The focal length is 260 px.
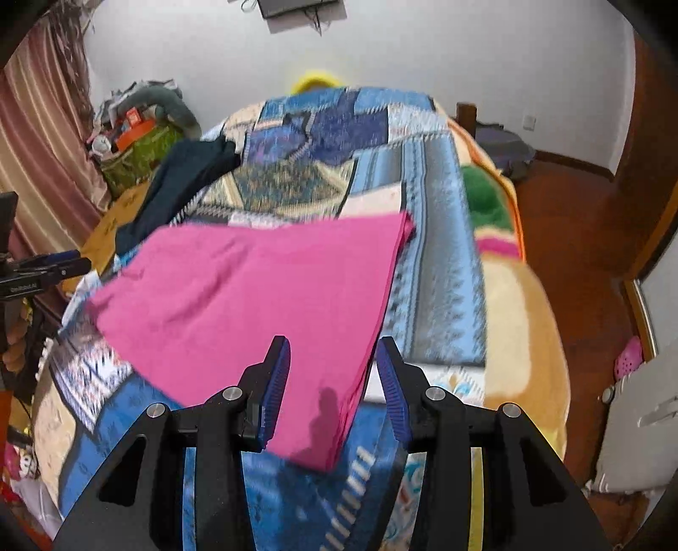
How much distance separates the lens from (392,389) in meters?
0.09

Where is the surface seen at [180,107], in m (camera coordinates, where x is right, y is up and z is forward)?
(-0.970, 1.113, 1.195)

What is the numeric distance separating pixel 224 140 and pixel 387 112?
0.36 meters

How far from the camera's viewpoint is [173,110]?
1181mm

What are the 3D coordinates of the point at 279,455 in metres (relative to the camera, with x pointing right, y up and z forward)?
(-0.032, -0.107, 0.132)

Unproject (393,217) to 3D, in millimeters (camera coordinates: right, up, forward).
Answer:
(67, 70, 275)

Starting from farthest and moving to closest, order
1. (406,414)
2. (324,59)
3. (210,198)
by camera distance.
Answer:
(324,59)
(210,198)
(406,414)

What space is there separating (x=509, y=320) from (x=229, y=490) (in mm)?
198

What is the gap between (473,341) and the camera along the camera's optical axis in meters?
0.16

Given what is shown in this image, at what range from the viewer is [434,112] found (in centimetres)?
46.3

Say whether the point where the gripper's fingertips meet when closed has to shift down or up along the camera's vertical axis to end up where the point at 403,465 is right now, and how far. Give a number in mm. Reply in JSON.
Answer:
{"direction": "down", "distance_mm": 69}

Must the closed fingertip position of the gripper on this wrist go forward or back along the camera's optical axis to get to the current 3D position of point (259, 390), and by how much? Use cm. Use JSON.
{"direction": "back", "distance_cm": 5.0}

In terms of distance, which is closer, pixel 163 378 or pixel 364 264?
pixel 163 378

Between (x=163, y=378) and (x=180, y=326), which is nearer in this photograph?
(x=163, y=378)

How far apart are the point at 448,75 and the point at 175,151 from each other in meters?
1.33

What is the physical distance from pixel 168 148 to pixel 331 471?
187.2cm

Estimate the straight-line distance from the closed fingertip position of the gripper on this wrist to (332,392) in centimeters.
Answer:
4.9

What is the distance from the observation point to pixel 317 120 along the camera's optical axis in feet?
1.84

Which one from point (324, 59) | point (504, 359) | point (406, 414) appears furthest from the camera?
point (324, 59)

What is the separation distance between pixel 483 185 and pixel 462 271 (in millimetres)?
171

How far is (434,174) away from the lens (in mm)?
331

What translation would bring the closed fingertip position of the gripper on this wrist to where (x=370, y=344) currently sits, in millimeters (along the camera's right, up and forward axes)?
(26, -9, 53)

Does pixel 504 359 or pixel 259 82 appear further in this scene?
pixel 259 82

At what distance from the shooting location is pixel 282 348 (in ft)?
0.35

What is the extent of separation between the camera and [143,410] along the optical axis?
0.14 meters

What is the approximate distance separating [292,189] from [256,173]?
8.0cm

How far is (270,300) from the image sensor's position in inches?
8.48
